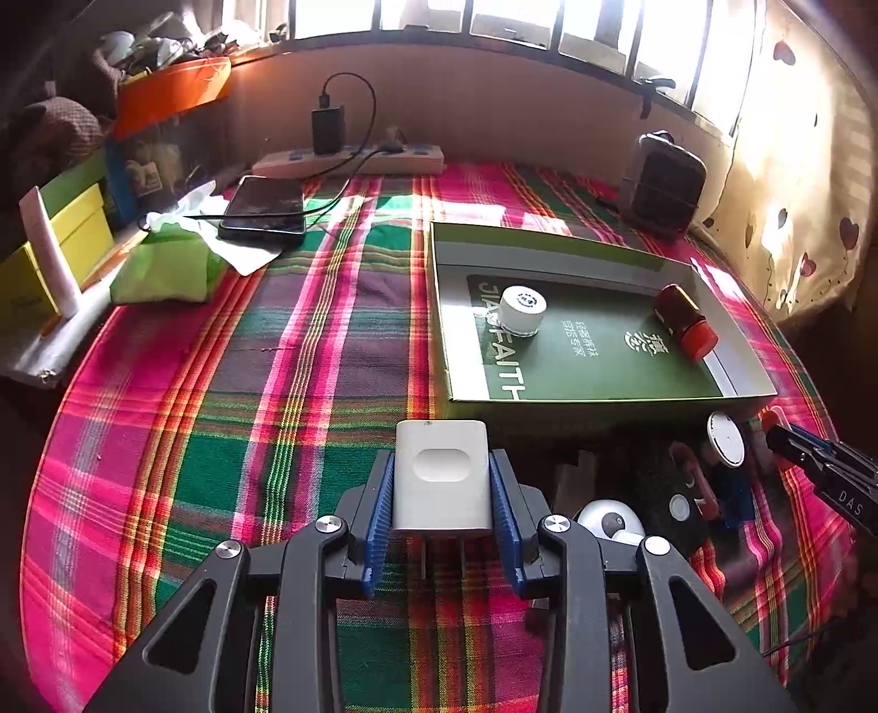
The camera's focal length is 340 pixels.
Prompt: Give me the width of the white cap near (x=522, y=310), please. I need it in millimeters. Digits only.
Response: 27

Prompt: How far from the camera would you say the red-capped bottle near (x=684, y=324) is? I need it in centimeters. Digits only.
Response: 20.0

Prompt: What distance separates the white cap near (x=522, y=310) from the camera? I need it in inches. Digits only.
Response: 7.3

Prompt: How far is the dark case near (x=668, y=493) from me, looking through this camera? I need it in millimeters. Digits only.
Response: 119

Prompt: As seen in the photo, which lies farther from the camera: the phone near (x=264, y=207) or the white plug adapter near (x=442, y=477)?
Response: phone

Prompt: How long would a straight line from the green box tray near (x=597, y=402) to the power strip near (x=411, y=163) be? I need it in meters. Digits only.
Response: 0.383

